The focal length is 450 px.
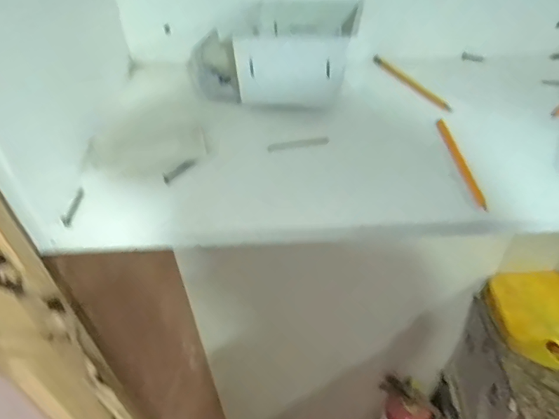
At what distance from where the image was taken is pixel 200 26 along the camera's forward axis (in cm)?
61.1

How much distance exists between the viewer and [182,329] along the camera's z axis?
3.399 feet

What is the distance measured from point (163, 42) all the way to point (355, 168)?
315 millimetres

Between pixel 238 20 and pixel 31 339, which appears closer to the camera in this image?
pixel 31 339

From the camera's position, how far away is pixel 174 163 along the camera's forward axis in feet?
1.518

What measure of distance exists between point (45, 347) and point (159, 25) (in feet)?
1.394

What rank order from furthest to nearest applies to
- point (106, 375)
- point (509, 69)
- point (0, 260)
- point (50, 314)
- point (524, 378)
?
point (524, 378)
point (509, 69)
point (106, 375)
point (50, 314)
point (0, 260)

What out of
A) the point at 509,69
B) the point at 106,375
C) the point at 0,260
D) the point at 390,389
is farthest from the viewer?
the point at 390,389

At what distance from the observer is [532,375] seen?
0.906 meters

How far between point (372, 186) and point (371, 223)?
73 millimetres

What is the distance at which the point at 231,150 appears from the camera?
2.122 feet

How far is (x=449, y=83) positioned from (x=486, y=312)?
569mm

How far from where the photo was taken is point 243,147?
641 mm

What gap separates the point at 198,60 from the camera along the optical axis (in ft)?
1.835

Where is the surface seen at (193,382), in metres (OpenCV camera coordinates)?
(-0.215, 0.434, 1.133)

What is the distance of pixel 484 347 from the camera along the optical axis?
1035mm

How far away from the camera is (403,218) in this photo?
60.6 cm

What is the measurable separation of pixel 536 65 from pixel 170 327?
0.794m

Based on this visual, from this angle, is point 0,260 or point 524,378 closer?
point 0,260

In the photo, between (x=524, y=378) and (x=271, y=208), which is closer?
(x=271, y=208)

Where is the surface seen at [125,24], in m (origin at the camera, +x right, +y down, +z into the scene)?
(-0.206, -0.249, 0.613)

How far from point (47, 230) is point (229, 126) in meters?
0.290

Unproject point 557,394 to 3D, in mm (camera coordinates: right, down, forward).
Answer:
(550, 367, 857)
